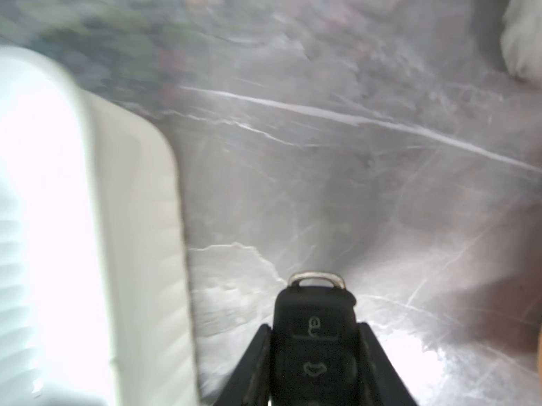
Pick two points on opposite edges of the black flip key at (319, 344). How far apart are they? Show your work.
Physical span ≈ 3.0 cm
Opposite edges: (271, 344), (358, 344)
Span in the image = 358 − 271 = 87 px
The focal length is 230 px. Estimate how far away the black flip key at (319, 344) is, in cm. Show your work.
Depth = focal length × physical span / span in the image = 230 × 3.0 / 87 = 7.9 cm
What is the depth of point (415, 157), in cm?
13.3
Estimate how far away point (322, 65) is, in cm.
14.1
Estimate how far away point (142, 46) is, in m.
0.16
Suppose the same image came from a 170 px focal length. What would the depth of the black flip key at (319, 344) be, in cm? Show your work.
Depth = focal length × physical span / span in the image = 170 × 3.0 / 87 = 5.9 cm
